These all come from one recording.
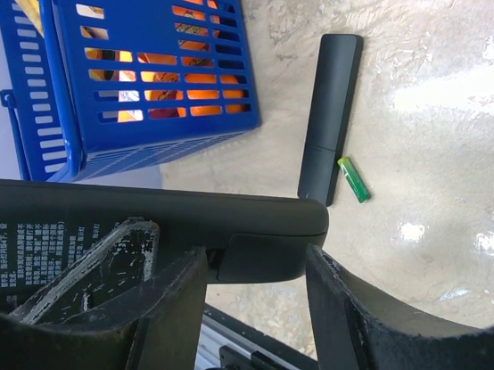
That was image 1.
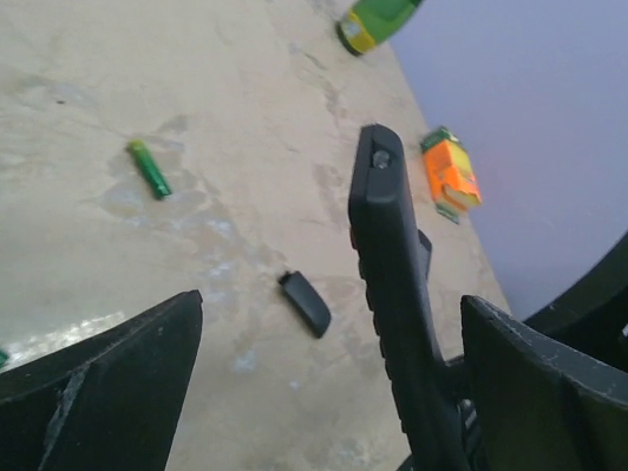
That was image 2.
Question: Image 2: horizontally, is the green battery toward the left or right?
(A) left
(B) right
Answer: (A) left

